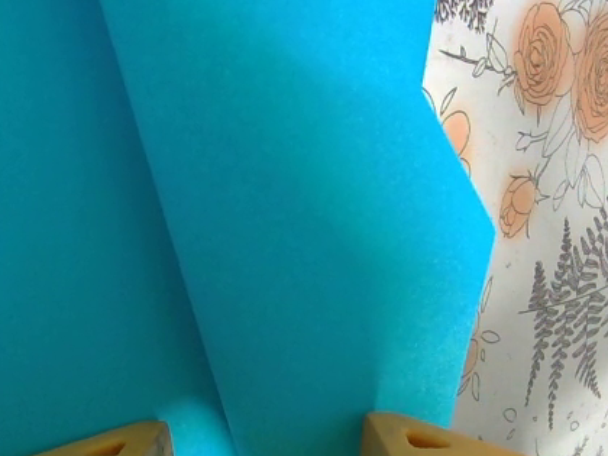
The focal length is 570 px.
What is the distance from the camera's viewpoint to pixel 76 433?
0.079 meters

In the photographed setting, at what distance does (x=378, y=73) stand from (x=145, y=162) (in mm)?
38

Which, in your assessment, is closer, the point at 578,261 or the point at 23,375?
the point at 23,375

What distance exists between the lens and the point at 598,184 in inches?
7.77

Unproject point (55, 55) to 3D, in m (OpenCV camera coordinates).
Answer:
(-0.031, -0.021, 0.068)

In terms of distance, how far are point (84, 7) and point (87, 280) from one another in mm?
36

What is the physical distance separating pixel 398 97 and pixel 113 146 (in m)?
0.044

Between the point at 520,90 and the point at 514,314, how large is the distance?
0.213 ft

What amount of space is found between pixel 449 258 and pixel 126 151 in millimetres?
58

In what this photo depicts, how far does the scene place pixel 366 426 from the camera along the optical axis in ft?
0.291

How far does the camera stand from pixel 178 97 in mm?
75

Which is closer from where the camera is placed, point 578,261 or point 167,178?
point 167,178

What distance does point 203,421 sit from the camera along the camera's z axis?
0.094 meters

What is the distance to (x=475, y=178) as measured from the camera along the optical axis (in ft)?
0.471

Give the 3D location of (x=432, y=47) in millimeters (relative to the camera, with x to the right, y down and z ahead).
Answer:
(27, -38, 123)

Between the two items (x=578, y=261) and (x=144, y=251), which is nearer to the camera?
(x=144, y=251)

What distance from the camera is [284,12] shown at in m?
0.076

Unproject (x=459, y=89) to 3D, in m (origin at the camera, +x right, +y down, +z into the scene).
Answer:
(0.035, -0.031, 0.132)

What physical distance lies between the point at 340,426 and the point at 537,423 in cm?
12.9

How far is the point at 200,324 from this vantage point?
0.293ft

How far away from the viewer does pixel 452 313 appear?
106mm
